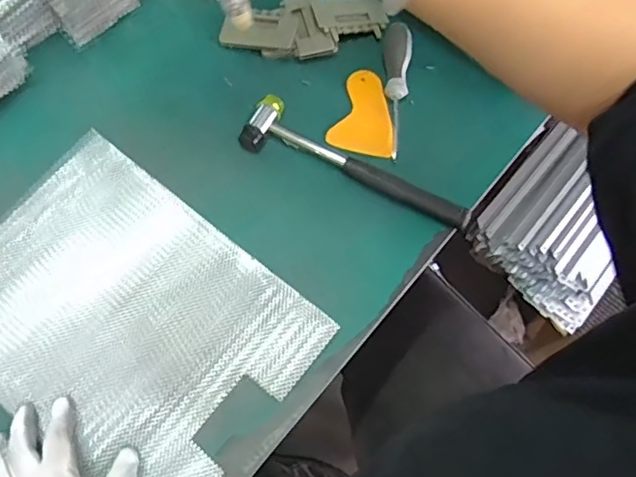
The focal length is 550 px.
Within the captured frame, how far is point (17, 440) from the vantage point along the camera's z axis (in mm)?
443

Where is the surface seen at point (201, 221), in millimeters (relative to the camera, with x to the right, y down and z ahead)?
(-117, -17, 540)

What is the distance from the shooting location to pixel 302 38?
24.03 inches

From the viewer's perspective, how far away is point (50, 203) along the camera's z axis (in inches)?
21.19

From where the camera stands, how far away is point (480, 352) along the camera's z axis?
65.4 centimetres

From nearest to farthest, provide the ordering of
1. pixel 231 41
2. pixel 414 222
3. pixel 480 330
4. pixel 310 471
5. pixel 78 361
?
1. pixel 78 361
2. pixel 414 222
3. pixel 231 41
4. pixel 480 330
5. pixel 310 471

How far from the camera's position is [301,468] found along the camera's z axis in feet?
2.981

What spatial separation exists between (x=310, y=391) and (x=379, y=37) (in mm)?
398

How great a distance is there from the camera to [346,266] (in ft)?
1.781

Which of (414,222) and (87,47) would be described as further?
(87,47)

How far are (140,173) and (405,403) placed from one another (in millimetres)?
401

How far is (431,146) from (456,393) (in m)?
0.274

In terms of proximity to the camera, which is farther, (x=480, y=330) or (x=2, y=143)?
(x=480, y=330)

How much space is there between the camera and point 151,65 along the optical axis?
0.608m

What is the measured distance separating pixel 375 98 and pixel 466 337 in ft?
1.005

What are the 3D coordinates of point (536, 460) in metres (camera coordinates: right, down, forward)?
(0.103, 0.105, 0.264)

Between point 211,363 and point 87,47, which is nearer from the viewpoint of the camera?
point 211,363

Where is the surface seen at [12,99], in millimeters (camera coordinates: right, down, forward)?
(-340, -155, 590)

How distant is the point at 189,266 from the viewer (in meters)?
0.526

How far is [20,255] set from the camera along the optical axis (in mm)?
519

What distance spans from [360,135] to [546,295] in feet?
1.086

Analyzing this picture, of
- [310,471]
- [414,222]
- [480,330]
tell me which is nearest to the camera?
[414,222]

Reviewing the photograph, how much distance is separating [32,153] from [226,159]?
21.2cm
